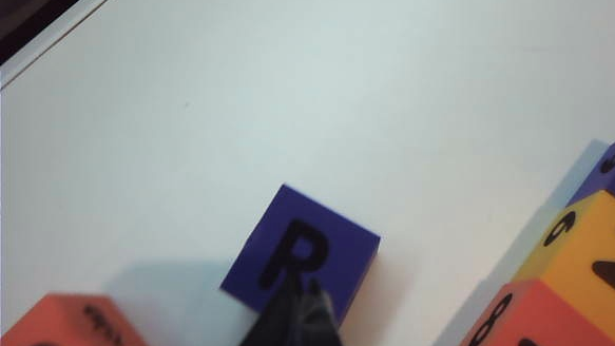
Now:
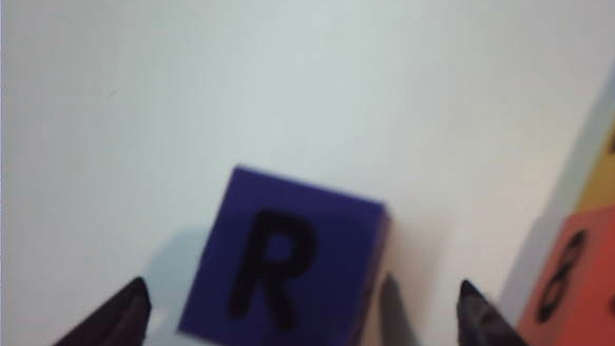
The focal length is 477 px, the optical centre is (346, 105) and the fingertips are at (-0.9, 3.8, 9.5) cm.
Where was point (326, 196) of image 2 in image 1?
[343, 222]
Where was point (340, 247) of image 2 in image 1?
[344, 259]
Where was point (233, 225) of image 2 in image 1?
[273, 225]
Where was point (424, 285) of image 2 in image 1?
[389, 308]
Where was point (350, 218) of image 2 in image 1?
[356, 241]
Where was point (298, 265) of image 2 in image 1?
[313, 264]
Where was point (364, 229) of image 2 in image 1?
[364, 252]
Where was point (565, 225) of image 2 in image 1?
[501, 289]
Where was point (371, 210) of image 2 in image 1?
[372, 239]
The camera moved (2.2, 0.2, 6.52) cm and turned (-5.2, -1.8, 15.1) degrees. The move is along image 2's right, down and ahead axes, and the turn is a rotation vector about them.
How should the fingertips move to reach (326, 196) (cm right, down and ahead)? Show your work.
In image 1: (343, 222)
Lens distortion: small
With the camera's turn undone = (343, 222) rotated by (5.2, 1.8, -15.1) degrees = (382, 172)
Shift in x = 382 − 326 = 56 px
Pixels from centre = 382 − 346 = 36 px
Depth = (focal length × move right − pixels from centre × move ahead) ÷ shift = (477 × 2.2 − 36 × 6.52) ÷ 56 = (1049.4 − 234.72) ÷ 56 = 814.68 ÷ 56 = 14.5 cm
Right of the camera = (x − centre x) × depth ÷ focal length = (326 − 346) × 14.5 ÷ 477 = -0.6 cm
Down from the camera = (y − centre y) × depth ÷ focal length = (196 − 105) × 14.5 ÷ 477 = 2.8 cm
From the fingertips = (right, down, depth) − fingertips = (-0.6, 2.8, 14.5) − (-0.9, 3.8, 9.5) = (0.3, -1.0, 5.0) cm
Would closing now pinch that exact spot? no
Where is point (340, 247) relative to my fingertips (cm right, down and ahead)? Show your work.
In image 1: (344, 259)
Lens distortion: small
With the camera's turn undone = (344, 259) rotated by (5.2, 1.8, -15.1) degrees = (392, 207)
Shift in x = 392 − 340 = 52 px
Pixels from centre = 392 − 346 = 46 px
Depth = (focal length × move right − pixels from centre × move ahead) ÷ shift = (477 × 2.2 − 46 × 6.52) ÷ 52 = (1049.4 − 299.92) ÷ 52 = 749.48 ÷ 52 = 14.4 cm
Right of the camera = (x − centre x) × depth ÷ focal length = (340 − 346) × 14.4 ÷ 477 = -0.2 cm
Down from the camera = (y − centre y) × depth ÷ focal length = (247 − 105) × 14.4 ÷ 477 = 4.3 cm
From the fingertips = (right, down, depth) − fingertips = (-0.2, 4.3, 14.4) − (-0.9, 3.8, 9.5) = (0.7, 0.5, 4.9) cm
Would closing now pinch that exact spot? no
